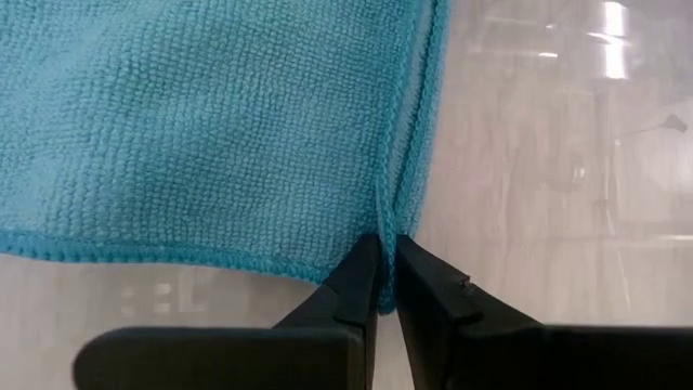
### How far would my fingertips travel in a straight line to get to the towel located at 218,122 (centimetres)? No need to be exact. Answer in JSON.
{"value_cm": 6}

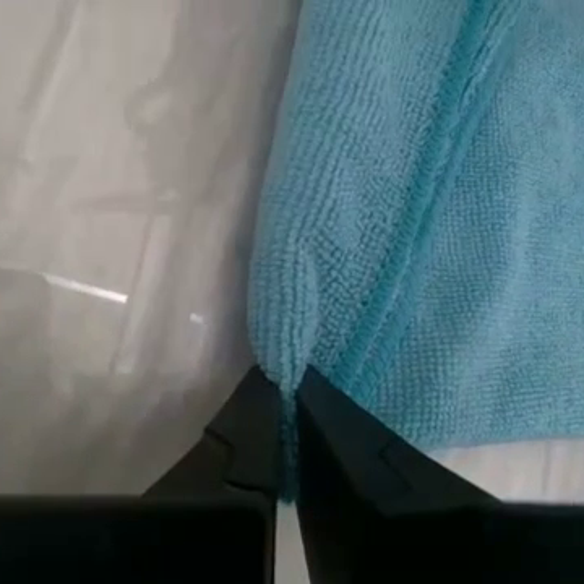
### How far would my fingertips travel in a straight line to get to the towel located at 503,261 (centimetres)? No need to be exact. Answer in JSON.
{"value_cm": 7}

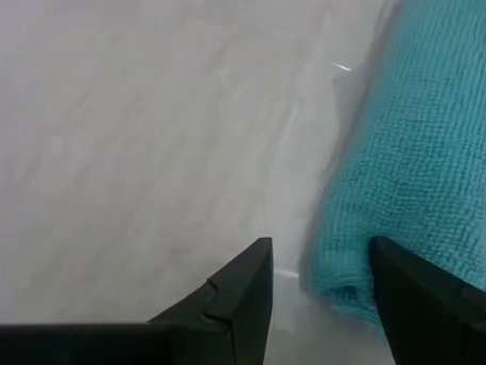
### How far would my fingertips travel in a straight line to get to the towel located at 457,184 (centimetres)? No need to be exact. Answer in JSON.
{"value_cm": 5}

